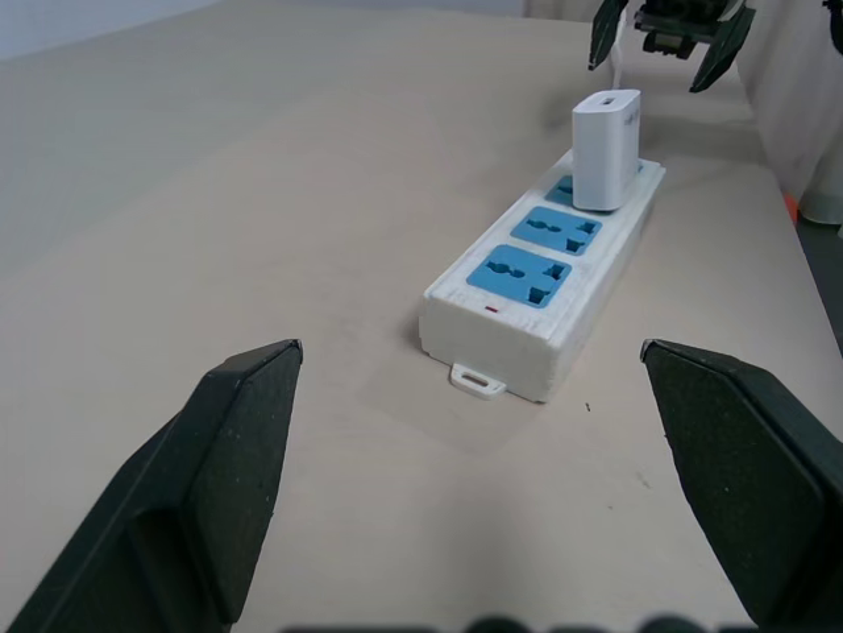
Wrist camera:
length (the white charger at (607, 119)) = 55 millimetres.
